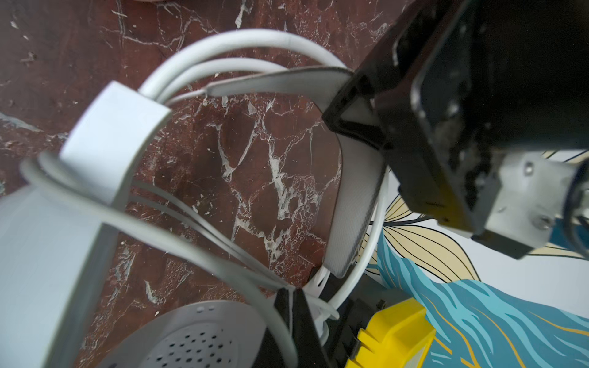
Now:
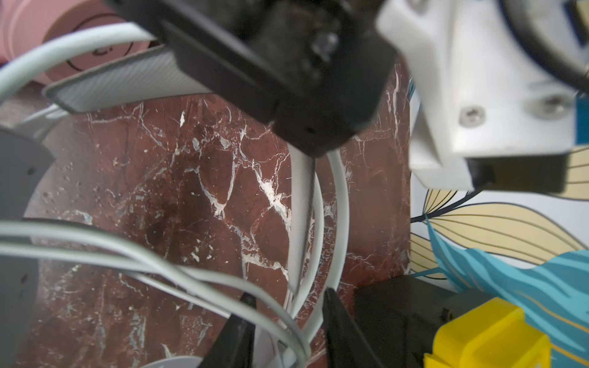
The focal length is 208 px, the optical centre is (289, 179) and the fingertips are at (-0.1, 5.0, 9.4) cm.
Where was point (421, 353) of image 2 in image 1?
[357, 327]
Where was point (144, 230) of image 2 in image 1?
[154, 172]
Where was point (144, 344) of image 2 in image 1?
[128, 277]
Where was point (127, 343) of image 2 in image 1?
[112, 273]
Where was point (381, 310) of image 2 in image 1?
[332, 289]
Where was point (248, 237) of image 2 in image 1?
[246, 204]
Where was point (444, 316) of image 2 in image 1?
[380, 305]
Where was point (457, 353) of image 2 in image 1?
[384, 332]
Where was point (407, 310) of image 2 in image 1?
[354, 295]
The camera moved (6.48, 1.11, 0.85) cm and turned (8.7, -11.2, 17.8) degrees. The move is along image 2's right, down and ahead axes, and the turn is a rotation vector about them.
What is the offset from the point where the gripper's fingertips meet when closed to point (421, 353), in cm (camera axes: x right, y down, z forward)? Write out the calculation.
Same point in image 1: (357, 327)
Lens distortion: small, but non-square pixels can throw off triangulation
Estimated depth ≈ 22.4 cm
Right of the camera ≈ 14.4 cm
Down from the camera ≈ 17.5 cm
Offset = (right, down, depth) - fingertips = (14.4, 17.5, 22.4) - (-0.1, 5.0, 9.4) = (14.5, 12.5, 13.0) cm
Between the fingers? no
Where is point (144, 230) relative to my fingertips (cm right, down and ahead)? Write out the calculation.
Same point in image 1: (154, 172)
Lens distortion: small
With the camera's turn undone = (154, 172) rotated by (-8.7, 11.2, -17.8) degrees = (212, 235)
Parallax in x = 212 - 144 = 68 px
Pixels from centre = 212 - 289 = -77 px
Depth = (focal length × move right - pixels from centre × move ahead) / parallax = (208 × 6.48 - (-77) × 0.85) / 68 = (1347.84 - (-65.45)) / 68 = 1413.29 / 68 = 20.8 cm
Right of the camera ≈ -14.4 cm
Down from the camera ≈ 4.8 cm
Offset = (right, down, depth) - fingertips = (-14.4, 4.8, 20.8) - (-0.1, 5.0, 9.4) = (-14.3, -0.2, 11.4) cm
Between the fingers? no
